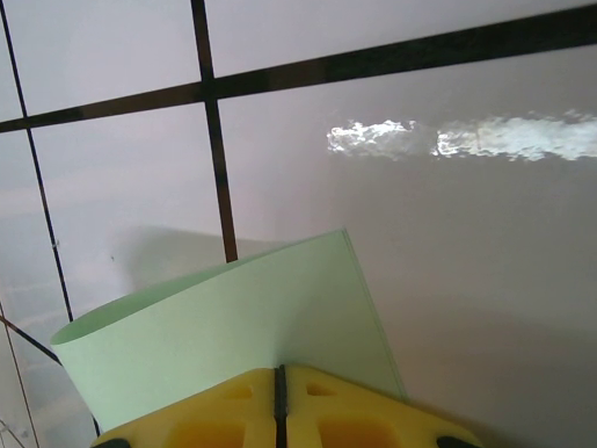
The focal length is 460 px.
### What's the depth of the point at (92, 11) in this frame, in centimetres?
About 10.8 cm from the camera.

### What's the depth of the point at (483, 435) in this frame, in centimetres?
About 6.9 cm from the camera.

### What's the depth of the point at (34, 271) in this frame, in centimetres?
About 18.4 cm from the camera.

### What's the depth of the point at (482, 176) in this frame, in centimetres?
About 5.9 cm from the camera.

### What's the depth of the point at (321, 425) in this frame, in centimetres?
About 6.9 cm from the camera.

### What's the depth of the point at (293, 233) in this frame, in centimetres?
About 8.3 cm from the camera.

